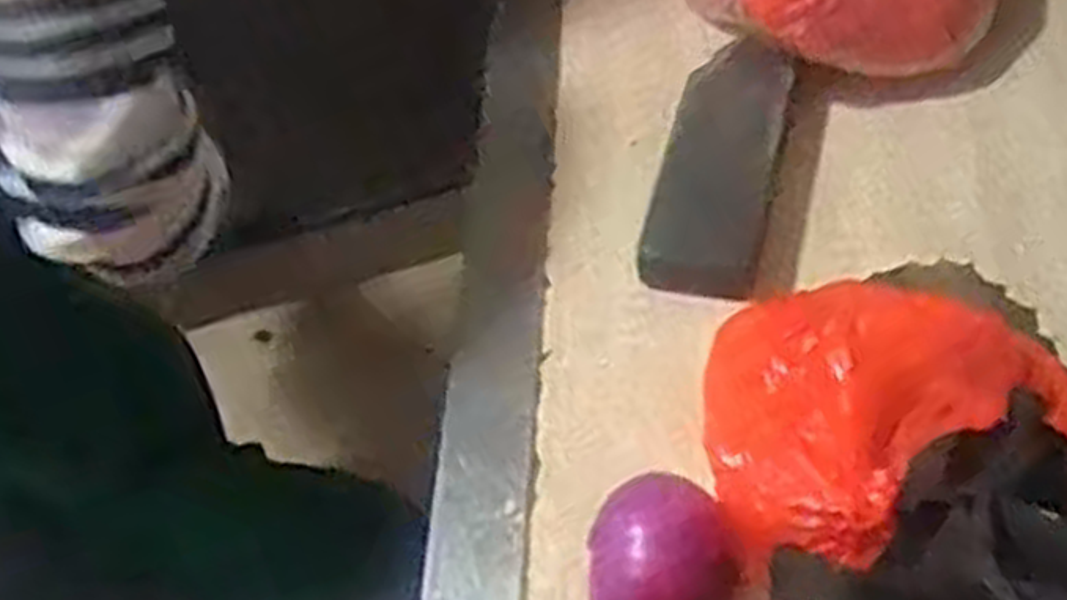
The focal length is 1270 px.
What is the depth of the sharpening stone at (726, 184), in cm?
85.2
